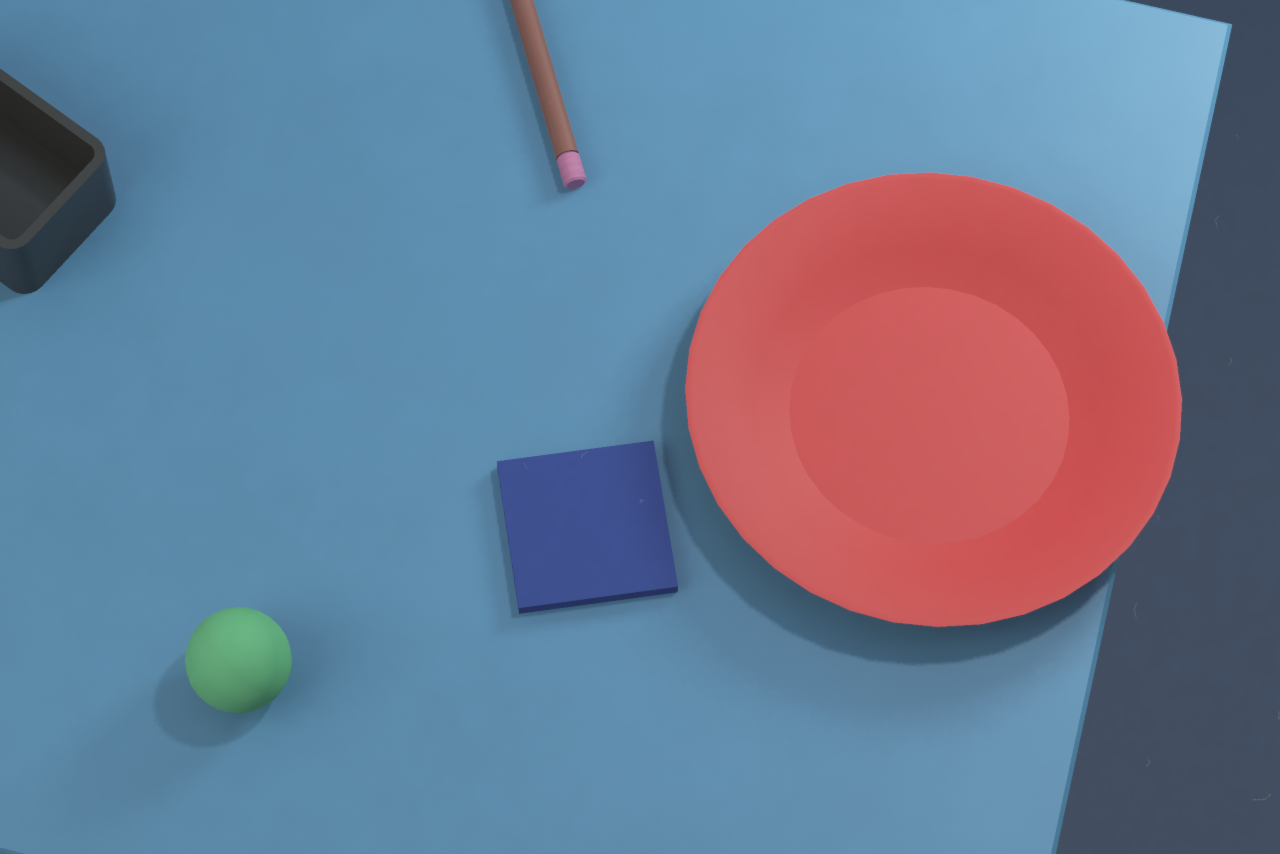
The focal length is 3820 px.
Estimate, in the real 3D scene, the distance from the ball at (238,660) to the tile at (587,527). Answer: 0.5 feet
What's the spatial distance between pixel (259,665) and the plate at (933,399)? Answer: 1.0 feet
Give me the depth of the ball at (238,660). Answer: 5.0 feet
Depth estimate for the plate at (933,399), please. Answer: 5.3 feet
